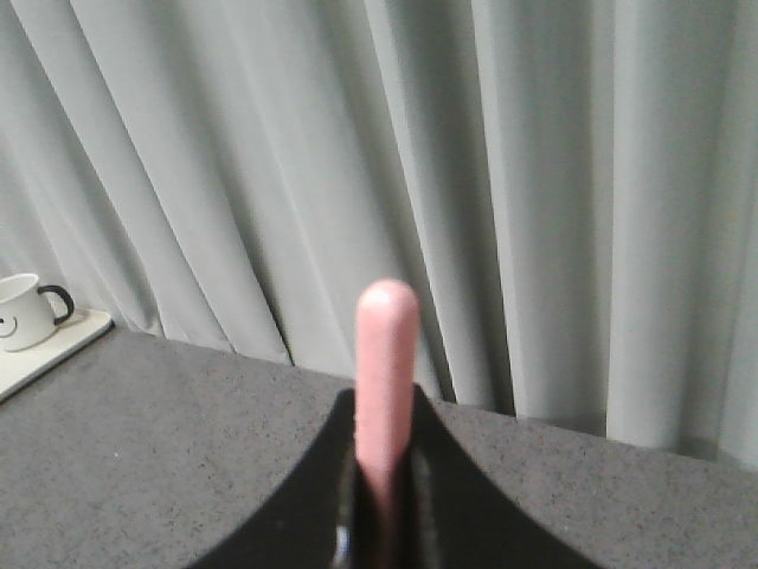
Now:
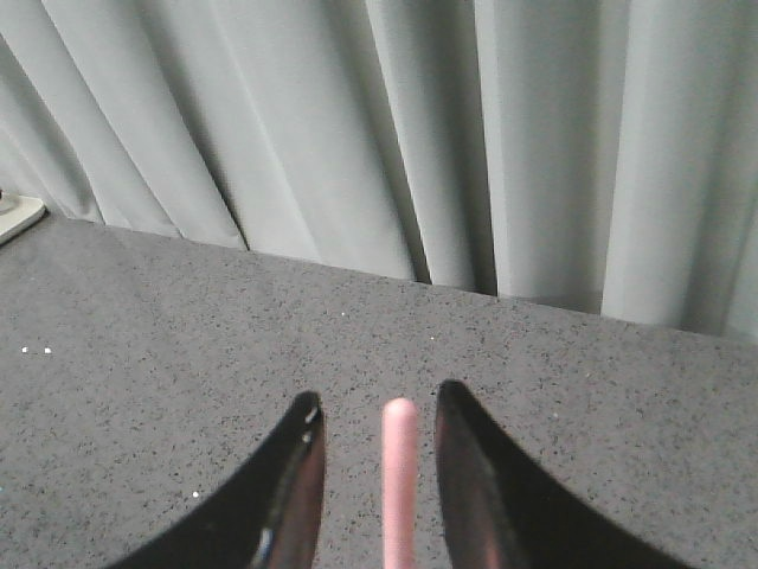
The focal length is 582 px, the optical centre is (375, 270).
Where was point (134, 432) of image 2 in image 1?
[196, 533]
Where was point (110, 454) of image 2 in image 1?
[176, 553]
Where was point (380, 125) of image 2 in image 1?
[414, 269]
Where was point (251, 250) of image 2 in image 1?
[296, 366]
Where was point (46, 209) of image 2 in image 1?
[113, 322]
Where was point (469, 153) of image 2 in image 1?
[488, 294]
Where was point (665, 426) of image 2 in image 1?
[661, 541]
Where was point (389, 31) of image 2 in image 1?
[423, 205]
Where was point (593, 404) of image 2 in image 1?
[599, 520]
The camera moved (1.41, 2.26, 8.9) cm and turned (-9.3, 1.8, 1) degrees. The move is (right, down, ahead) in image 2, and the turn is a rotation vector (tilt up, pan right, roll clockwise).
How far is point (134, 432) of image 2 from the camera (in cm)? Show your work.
Match in image 1: (196, 533)
Lens distortion: small
Without the rotation = (196, 533) rotated by (9.3, -1.8, -1) degrees = (190, 431)
Disparity in x = 190 − 134 = 56 px
Pixels from centre = 190 − 375 = -185 px
Depth = (focal length × move right − pixels from centre × move ahead) ÷ disparity = (582 × 1.41 − (-185) × 8.9) ÷ 56 = (820.62 − (-1646.5)) ÷ 56 = 2467.12 ÷ 56 = 44.1 cm
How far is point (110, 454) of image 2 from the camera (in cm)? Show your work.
Match in image 1: (176, 553)
Lens distortion: small
Without the rotation = (176, 553) rotated by (9.3, -1.8, -1) degrees = (172, 449)
Disparity in x = 172 − 110 = 62 px
Pixels from centre = 172 − 375 = -203 px
Depth = (focal length × move right − pixels from centre × move ahead) ÷ disparity = (582 × 1.41 − (-203) × 8.9) ÷ 62 = (820.62 − (-1806.7)) ÷ 62 = 2627.32 ÷ 62 = 42.4 cm
